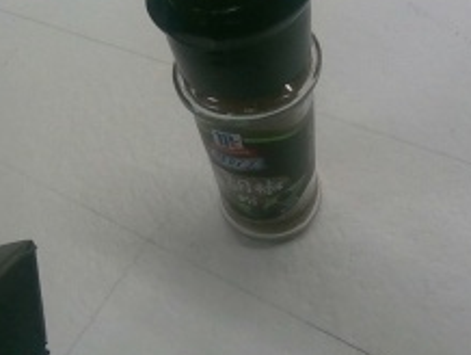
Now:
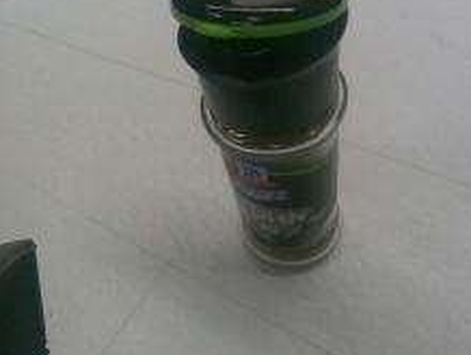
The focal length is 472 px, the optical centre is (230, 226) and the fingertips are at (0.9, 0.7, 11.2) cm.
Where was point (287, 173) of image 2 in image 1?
[262, 139]
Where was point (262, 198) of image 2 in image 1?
[238, 166]
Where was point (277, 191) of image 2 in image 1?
[253, 159]
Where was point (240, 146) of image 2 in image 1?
[214, 112]
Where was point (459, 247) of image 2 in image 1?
[437, 216]
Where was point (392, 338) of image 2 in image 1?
[371, 307]
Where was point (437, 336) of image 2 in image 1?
[415, 303]
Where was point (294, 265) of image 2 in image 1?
[274, 237]
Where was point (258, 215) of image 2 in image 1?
[235, 185]
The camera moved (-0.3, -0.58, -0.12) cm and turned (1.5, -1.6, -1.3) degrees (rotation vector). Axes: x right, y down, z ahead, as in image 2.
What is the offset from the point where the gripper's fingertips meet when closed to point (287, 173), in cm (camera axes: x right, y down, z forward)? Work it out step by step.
Same point in image 1: (262, 139)
Lens distortion: small
Corrected for the turn = (262, 139) rotated by (-1.5, 1.6, 1.3) degrees = (277, 152)
Parallax in y = 152 - 173 = -21 px
Pixels from centre = 152 - 226 = -74 px
Depth = (focal length * move down - pixels from centre * move ahead) / parallax = (472 * (-0.58) - (-74) * (-0.12)) / (-21) = (-273.76 - 8.88) / (-21) = -282.64 / (-21) = 13.5 cm
Right of the camera = (x - centre x) * depth / focal length = (287 - 230) * 13.5 / 472 = 1.6 cm
Down from the camera = (y - centre y) * depth / focal length = (173 - 226) * 13.5 / 472 = -1.5 cm
From the fingertips = (right, down, depth) - fingertips = (1.6, -1.5, 13.5) - (0.9, 0.7, 11.2) = (0.7, -2.2, 2.3) cm
Is that point where the fingertips would close? no
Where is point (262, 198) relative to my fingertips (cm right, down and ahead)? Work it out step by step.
Same point in image 1: (238, 166)
Lens distortion: small
Corrected for the turn = (238, 166) rotated by (-1.5, 1.6, 1.3) degrees = (252, 179)
Parallax in y = 179 - 198 = -19 px
Pixels from centre = 179 - 226 = -47 px
Depth = (focal length * move down - pixels from centre * move ahead) / parallax = (472 * (-0.58) - (-47) * (-0.12)) / (-19) = (-273.76 - 5.64) / (-19) = -279.4 / (-19) = 14.7 cm
Right of the camera = (x - centre x) * depth / focal length = (262 - 230) * 14.7 / 472 = 1.0 cm
Down from the camera = (y - centre y) * depth / focal length = (198 - 226) * 14.7 / 472 = -0.9 cm
From the fingertips = (right, down, depth) - fingertips = (1.0, -0.9, 14.7) - (0.9, 0.7, 11.2) = (0.1, -1.6, 3.5) cm
Is that point where the fingertips would close? no
